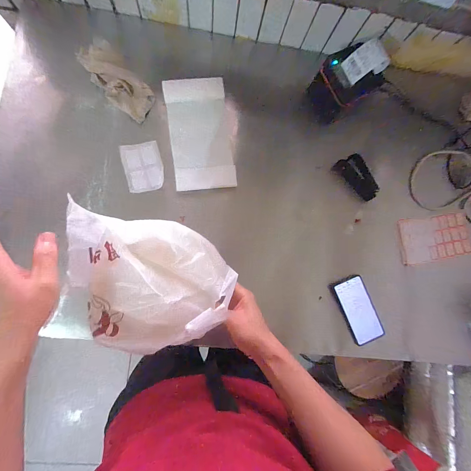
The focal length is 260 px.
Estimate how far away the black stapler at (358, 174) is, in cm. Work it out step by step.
Opposite edges: (338, 160), (375, 196)
True span ≈ 13.8 cm
Apparent span = √((375 - 338)² + (196 - 160)²) = 52 px
Distance from the camera = focal length × true span / apparent span = 260 × 13.8 / 52 = 69.0 cm
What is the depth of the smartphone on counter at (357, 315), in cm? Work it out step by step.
Opposite edges: (343, 279), (372, 341)
True span ≈ 17.2 cm
Apparent span = √((372 - 343)² + (341 - 279)²) = 68 px
Distance from the camera = focal length × true span / apparent span = 260 × 17.2 / 68 = 65.8 cm
